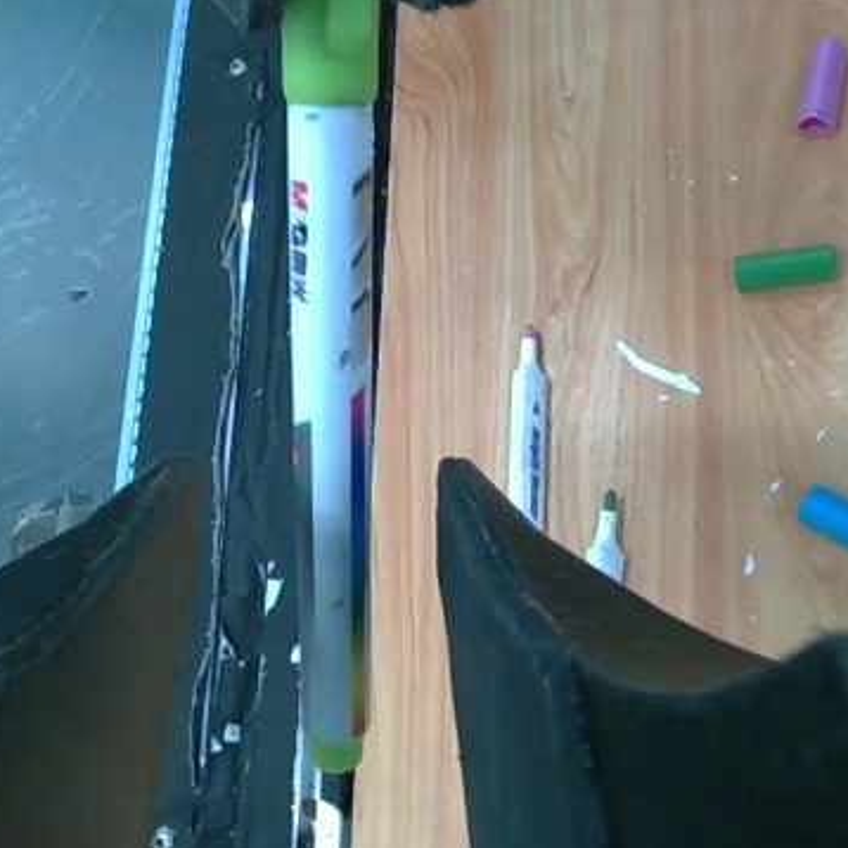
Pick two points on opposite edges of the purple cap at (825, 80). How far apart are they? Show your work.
Actual size ≈ 3.2 cm
Edges: (818, 133), (831, 39)
Apparent size = √((831 - 818)² + (133 - 39)²) = 95 px
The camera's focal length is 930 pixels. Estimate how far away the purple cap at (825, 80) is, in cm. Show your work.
Depth = focal length × actual size / apparent size = 930 × 3.2 / 95 = 31.3 cm
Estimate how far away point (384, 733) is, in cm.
33.2
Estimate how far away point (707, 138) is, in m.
0.333
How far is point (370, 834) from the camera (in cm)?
32.4
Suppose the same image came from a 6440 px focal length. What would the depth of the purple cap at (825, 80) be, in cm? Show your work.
Depth = focal length × actual size / apparent size = 6440 × 3.2 / 95 = 216.9 cm
